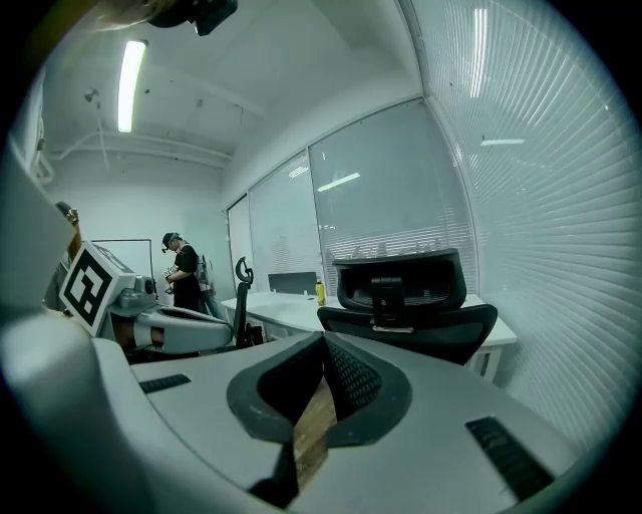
I'd like the distance from the camera to the point at column 338, row 121. Give it in metres.
1.31
how far the point at column 183, row 268 from the point at column 263, row 183
Give it in metres.
1.63
Range to the point at column 318, row 224? Give it in metres.
1.52
How much further away from here is the point at column 278, row 167 than the point at column 398, row 157? Give it in metres.
0.80
If you measured straight from the point at column 205, row 147 to the point at column 398, row 157 with a ruler, what would you get? Give it in metres.
3.76
Let me check the distance from the point at column 318, row 224 to the point at column 278, row 167. Give it in metres.
1.09
Which is at less depth: the point at column 183, row 268 or the point at column 263, row 183?
point at column 183, row 268
